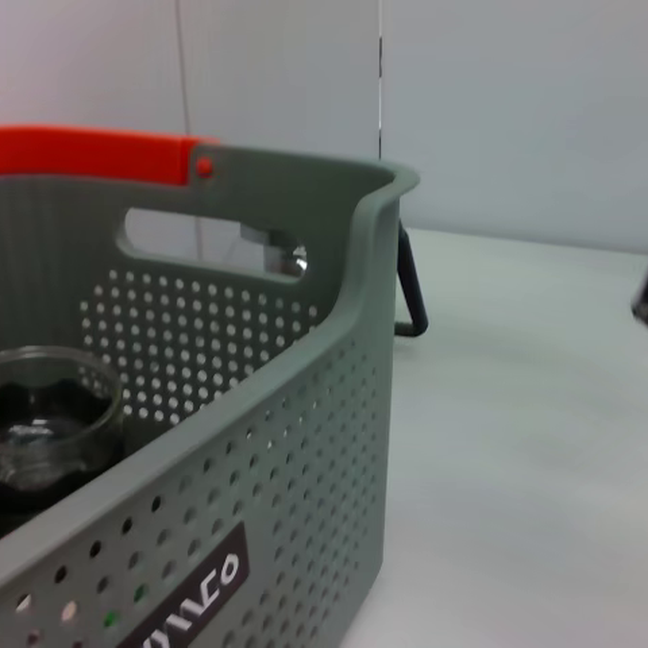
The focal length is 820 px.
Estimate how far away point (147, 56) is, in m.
0.548
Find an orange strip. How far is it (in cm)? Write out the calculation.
Location: (4, 149)
Opposite edges: (80, 175), (81, 129)
Apparent span = sqrt((81 - 80)**2 + (175 - 129)**2) = 46 px
Physical span ~ 2.3 cm
Depth = focal length * physical span / apparent span = 820 * 2.3 / 46 = 41.0 cm
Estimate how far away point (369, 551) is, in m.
0.363
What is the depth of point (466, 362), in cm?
61.9
